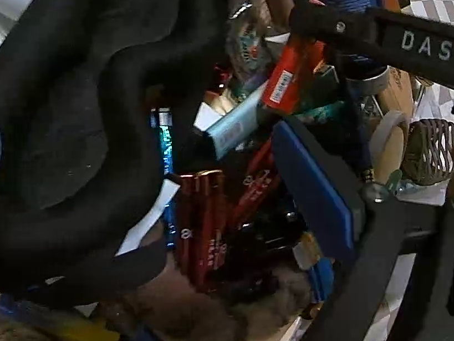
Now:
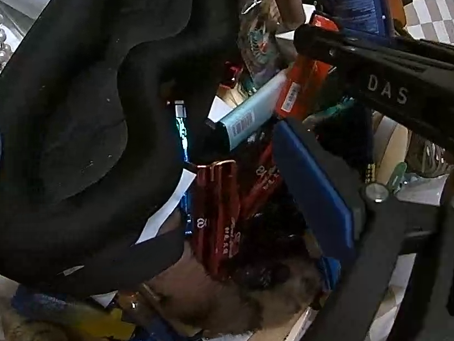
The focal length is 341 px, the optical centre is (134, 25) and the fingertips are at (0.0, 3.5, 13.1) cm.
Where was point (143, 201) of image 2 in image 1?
[137, 201]
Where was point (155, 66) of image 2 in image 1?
[141, 68]
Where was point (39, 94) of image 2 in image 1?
[19, 96]
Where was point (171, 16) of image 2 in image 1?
[157, 18]
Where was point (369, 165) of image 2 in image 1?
[367, 169]
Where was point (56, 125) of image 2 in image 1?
[40, 127]
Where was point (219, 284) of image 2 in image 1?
[204, 296]
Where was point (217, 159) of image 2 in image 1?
[203, 168]
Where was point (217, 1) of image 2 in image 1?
[206, 2]
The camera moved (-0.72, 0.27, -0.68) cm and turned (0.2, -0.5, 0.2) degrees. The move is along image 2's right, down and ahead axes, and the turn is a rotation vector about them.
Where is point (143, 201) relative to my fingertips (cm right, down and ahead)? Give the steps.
Same point in image 1: (137, 201)
Lens distortion: too large to triangulate
Estimated depth ≈ 13.3 cm
Right of the camera ≈ 0.4 cm
Down from the camera ≈ 7.6 cm
Offset = (right, down, depth) - fingertips = (0.4, 7.6, 13.3) - (0.0, 3.5, 13.1) = (0.4, 4.1, 0.2) cm
Between the fingers? no
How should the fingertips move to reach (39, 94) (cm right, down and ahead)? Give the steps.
Same point in image 1: (19, 96)
Lens distortion: too large to triangulate
Estimated depth ≈ 13.5 cm
Right of the camera ≈ -3.9 cm
Down from the camera ≈ 2.9 cm
Offset = (right, down, depth) - fingertips = (-3.9, 2.9, 13.5) - (0.0, 3.5, 13.1) = (-3.9, -0.6, 0.4) cm
Between the fingers? maybe
